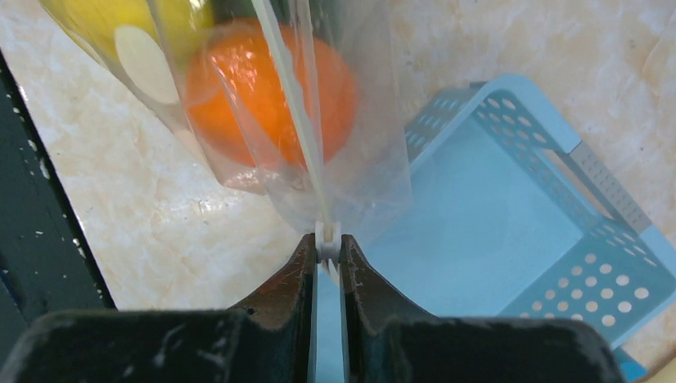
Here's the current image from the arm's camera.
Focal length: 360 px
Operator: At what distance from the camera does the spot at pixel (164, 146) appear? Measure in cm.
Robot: 25.7 centimeters
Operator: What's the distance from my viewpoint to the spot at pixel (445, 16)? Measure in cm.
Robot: 24.6 centimeters
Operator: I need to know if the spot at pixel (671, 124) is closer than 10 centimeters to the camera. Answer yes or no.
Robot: no
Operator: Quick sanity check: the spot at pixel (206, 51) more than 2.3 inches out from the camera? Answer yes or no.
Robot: yes
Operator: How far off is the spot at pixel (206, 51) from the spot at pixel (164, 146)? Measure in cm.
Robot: 14.5 centimeters
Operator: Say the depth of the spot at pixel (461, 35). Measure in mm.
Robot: 251 millimeters
